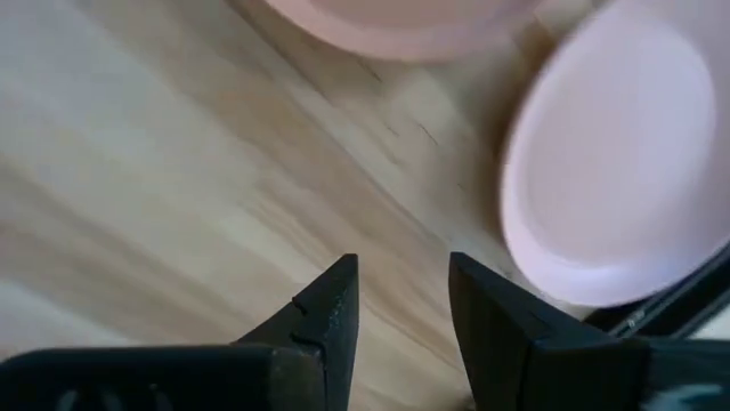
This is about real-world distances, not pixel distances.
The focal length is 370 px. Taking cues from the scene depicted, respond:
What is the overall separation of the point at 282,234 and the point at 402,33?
123mm

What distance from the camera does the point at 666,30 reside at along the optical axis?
0.210 metres

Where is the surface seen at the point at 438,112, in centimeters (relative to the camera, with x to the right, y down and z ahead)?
(3.6, -5.1, 20.0)

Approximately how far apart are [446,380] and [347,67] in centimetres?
23.9

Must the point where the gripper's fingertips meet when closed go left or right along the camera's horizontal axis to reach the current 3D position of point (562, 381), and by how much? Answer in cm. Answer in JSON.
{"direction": "right", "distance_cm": 1.7}

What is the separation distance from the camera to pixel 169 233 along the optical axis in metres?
0.193

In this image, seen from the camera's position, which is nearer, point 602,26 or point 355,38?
point 355,38

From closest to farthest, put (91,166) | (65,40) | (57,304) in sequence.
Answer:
(65,40) → (91,166) → (57,304)

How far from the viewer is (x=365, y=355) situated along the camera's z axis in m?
0.257

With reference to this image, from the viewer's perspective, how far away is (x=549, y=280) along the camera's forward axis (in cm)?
23.9

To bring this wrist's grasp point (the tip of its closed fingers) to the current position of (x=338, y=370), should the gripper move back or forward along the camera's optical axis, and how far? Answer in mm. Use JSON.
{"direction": "back", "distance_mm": 42}

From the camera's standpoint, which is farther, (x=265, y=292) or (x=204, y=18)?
(x=265, y=292)

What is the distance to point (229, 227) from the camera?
20.0cm

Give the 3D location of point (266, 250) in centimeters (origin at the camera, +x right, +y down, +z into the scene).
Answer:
(-6.0, 2.5, 21.0)

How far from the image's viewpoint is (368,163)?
8.01 inches

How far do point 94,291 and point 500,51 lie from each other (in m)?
0.252

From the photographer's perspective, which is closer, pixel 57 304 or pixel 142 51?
pixel 142 51

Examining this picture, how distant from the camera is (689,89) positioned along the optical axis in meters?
0.229

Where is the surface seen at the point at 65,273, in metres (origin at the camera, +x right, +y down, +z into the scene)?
(-0.159, 0.035, 0.190)

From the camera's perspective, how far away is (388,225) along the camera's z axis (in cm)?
22.1

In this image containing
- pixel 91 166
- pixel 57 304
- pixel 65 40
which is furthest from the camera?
pixel 57 304

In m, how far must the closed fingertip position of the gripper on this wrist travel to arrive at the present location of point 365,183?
0.104

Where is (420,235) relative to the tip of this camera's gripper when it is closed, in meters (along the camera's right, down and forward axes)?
(0.019, 0.000, 0.120)

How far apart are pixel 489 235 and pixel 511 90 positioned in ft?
0.298

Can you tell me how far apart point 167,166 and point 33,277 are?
3.62 inches

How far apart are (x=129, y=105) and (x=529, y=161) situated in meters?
0.215

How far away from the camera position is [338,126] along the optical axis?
191mm
